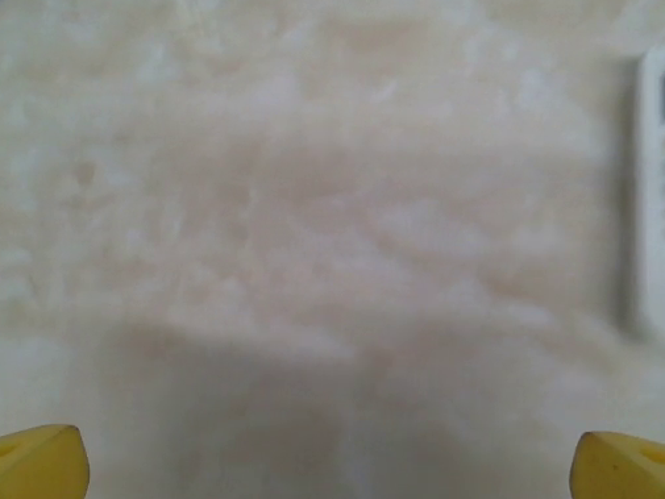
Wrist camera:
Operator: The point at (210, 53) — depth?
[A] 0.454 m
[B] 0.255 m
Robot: B
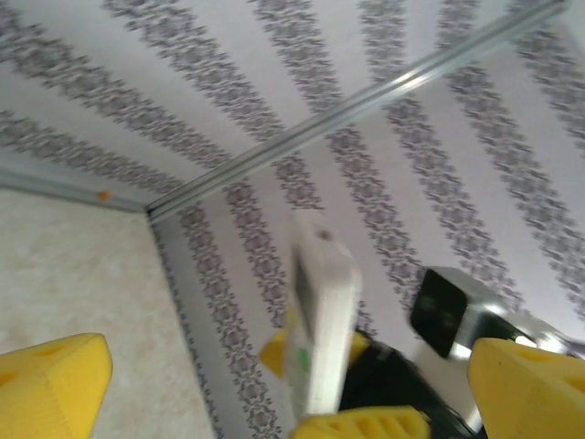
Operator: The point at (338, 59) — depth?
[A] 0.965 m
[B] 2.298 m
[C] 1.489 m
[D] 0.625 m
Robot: D
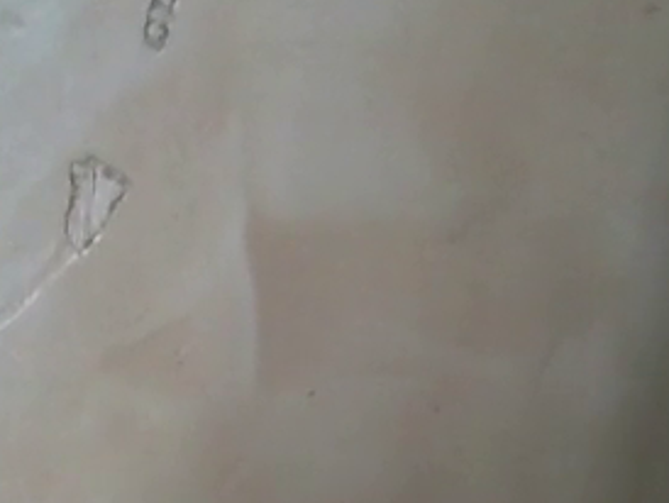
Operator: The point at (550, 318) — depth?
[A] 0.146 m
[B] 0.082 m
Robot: B
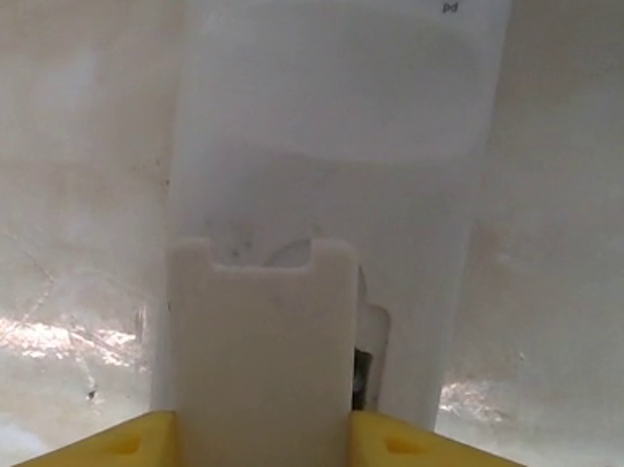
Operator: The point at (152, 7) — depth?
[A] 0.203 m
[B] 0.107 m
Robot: B
